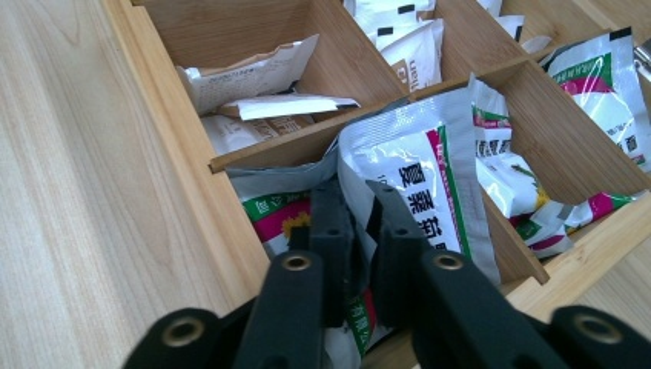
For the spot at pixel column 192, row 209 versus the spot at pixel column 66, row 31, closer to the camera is the spot at pixel column 192, row 209.
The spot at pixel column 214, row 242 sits 8.3 cm from the camera.
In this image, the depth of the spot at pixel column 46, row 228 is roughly 14.4 cm.
